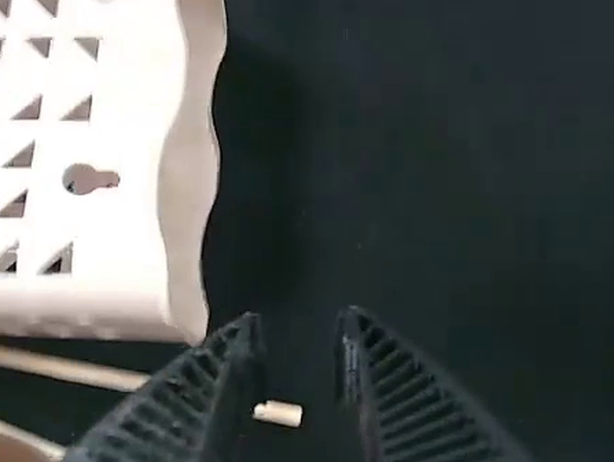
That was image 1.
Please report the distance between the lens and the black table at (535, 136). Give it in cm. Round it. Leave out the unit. 27
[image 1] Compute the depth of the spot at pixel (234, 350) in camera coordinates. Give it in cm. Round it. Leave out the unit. 12
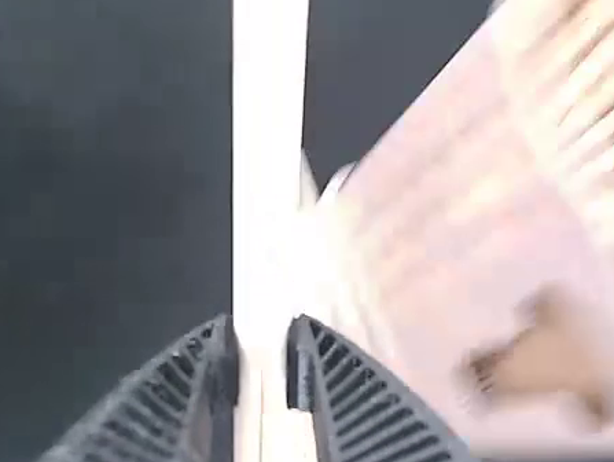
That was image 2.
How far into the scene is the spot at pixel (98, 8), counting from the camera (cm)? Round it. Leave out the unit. 29
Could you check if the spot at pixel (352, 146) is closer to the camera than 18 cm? nope
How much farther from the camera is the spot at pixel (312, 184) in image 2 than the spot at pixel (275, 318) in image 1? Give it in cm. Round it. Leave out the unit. 6
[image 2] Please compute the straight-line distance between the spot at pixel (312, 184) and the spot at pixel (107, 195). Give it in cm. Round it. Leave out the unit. 10
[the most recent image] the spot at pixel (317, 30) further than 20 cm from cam yep
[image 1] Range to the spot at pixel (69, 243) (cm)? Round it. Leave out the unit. 18
